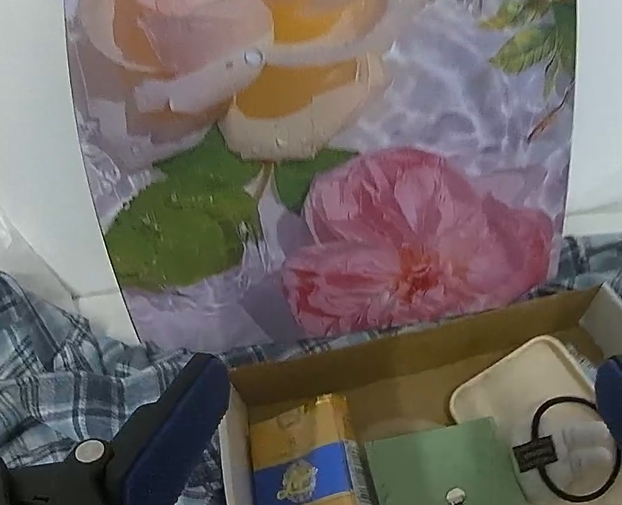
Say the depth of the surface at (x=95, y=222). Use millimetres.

305 millimetres

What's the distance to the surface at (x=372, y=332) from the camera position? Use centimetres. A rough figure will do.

28 centimetres

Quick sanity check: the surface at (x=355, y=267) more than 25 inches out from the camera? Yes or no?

no

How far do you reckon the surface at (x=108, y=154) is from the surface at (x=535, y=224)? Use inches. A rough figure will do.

10 inches

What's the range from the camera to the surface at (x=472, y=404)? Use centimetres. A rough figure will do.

22 centimetres

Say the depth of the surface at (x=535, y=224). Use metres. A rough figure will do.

0.26 metres

